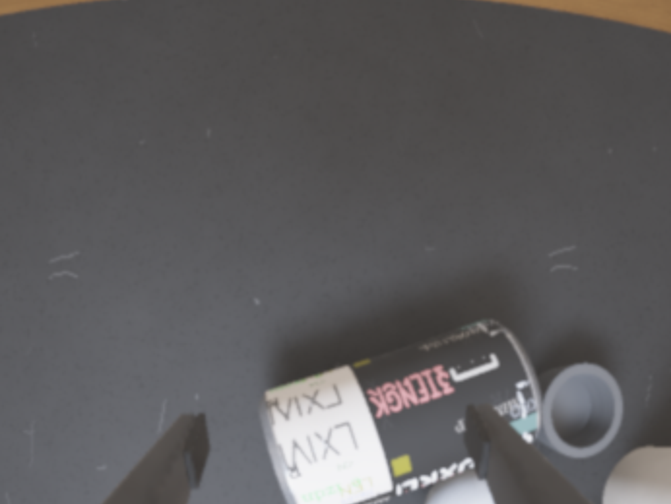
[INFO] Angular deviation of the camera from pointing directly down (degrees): 12 deg
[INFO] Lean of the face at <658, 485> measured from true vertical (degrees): 3 deg
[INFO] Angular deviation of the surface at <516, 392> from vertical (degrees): 89 deg
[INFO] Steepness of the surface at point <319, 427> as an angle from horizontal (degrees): 24 deg
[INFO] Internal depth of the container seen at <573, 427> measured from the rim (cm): 2.4 cm
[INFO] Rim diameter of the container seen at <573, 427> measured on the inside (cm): 4.0 cm
